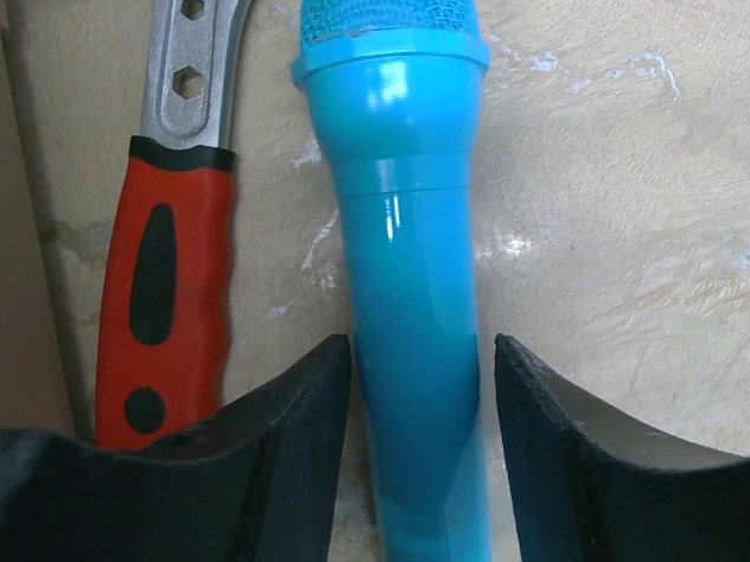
[request] If this photo were rotated 90 degrees clockwise, would the red-handled wrench @ (161, 301) end up above or below the blue microphone @ (412, 253)?
[reply] above
[request] A person stands opposite the camera, facing it. Is 'reach left from the blue microphone @ (412, 253)' the right advice for getting the red-handled wrench @ (161, 301)?
[reply] no
